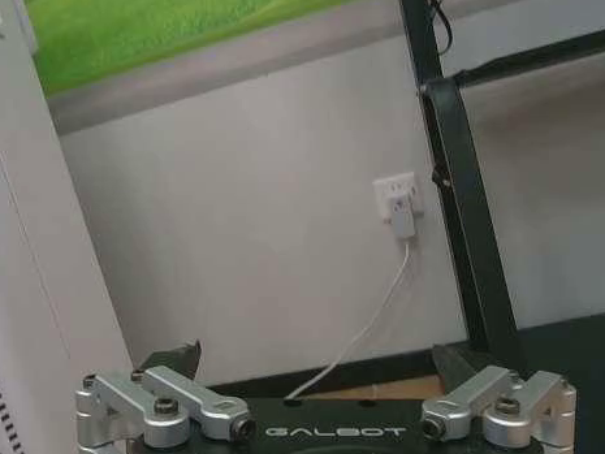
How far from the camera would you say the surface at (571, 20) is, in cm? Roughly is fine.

Approx. 94 cm.

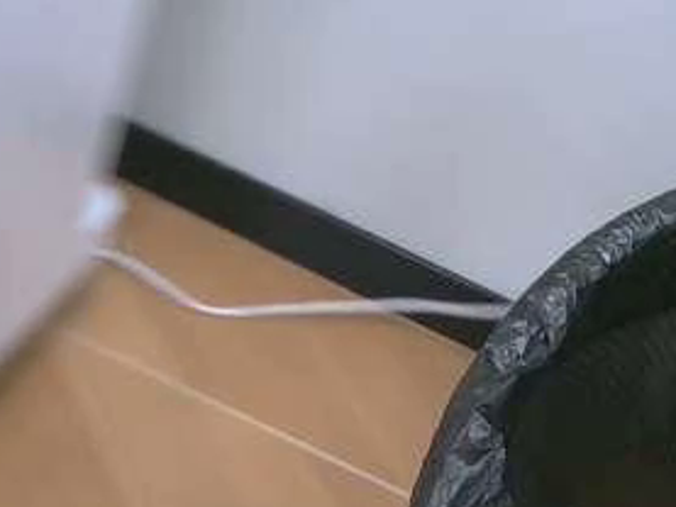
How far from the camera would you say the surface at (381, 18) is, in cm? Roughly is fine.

Approx. 81 cm.

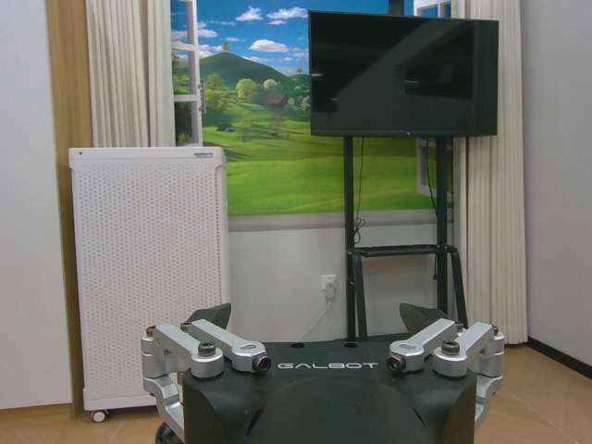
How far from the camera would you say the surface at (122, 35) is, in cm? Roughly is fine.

Approx. 169 cm.

